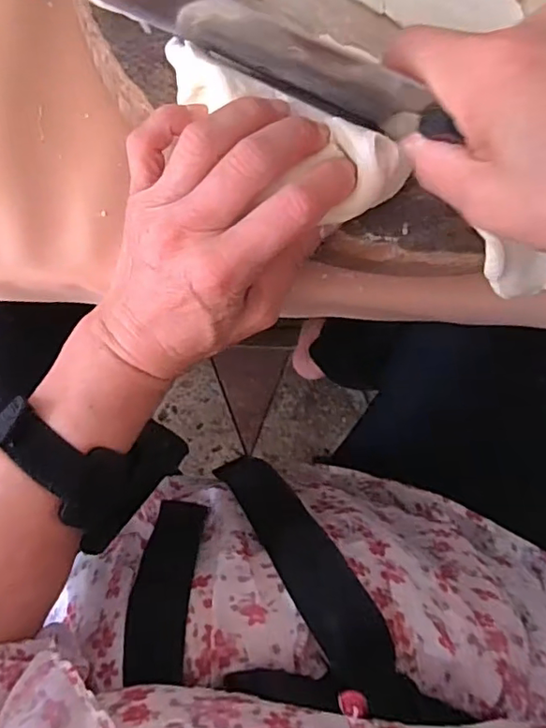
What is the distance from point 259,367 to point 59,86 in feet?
2.484

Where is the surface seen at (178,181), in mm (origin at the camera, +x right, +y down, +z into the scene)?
(-39, -75, 211)

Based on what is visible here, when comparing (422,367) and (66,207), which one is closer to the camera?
(66,207)

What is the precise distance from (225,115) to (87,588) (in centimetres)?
25.7

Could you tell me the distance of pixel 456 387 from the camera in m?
0.472

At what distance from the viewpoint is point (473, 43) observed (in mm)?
166

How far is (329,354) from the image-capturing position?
0.692 meters

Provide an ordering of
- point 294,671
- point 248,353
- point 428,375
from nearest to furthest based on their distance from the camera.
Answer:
point 294,671 < point 428,375 < point 248,353

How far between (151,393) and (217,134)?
0.388 ft

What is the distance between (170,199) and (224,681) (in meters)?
0.211

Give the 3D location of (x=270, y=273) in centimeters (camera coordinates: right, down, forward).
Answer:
(-0.3, -4.1, 23.6)

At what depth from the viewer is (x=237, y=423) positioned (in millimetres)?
1000

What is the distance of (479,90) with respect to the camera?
0.549 ft

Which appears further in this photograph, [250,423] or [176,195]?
[250,423]

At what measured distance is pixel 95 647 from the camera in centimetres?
27.9

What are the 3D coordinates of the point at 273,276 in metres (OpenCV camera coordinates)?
(-0.002, -0.039, 0.238)

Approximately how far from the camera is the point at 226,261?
208 millimetres

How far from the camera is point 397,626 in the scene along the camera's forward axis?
0.282 metres

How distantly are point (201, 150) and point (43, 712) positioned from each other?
0.665ft

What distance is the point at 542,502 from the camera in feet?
1.455

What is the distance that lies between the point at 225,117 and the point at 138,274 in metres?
0.074

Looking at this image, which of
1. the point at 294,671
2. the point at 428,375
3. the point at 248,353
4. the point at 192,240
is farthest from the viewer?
the point at 248,353

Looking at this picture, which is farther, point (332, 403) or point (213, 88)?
point (332, 403)
